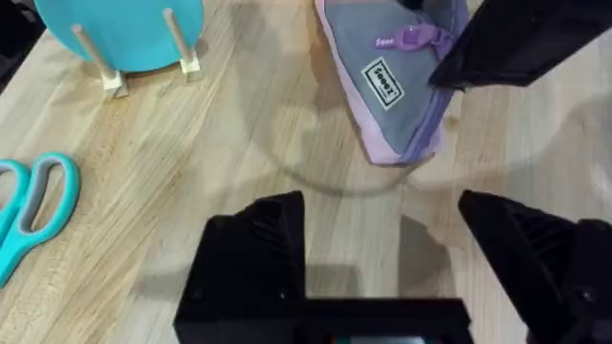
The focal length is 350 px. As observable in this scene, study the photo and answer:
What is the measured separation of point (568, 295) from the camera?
0.129 meters

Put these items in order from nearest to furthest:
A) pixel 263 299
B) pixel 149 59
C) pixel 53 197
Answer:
pixel 263 299 → pixel 53 197 → pixel 149 59

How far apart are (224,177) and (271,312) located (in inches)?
7.92

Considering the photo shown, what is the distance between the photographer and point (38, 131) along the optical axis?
0.982 ft

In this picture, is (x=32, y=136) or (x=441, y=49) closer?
(x=441, y=49)

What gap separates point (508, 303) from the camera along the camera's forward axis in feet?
0.906

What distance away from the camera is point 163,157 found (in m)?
0.299

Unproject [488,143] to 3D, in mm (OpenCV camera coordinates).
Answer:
(172, -30, 324)

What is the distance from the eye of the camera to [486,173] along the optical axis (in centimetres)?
31.4

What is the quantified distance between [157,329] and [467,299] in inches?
9.34

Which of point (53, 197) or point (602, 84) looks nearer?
point (53, 197)

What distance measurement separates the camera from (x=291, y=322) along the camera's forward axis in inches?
4.06

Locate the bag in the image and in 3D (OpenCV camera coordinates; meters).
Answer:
(388, 91), at (0.069, -0.068, 0.281)

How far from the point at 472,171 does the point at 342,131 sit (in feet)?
0.401

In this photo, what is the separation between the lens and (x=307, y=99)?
32.7 cm

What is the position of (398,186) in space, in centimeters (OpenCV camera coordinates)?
(8.3, 1.0, 30.4)

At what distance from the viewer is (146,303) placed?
258mm

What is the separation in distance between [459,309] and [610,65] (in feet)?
1.360
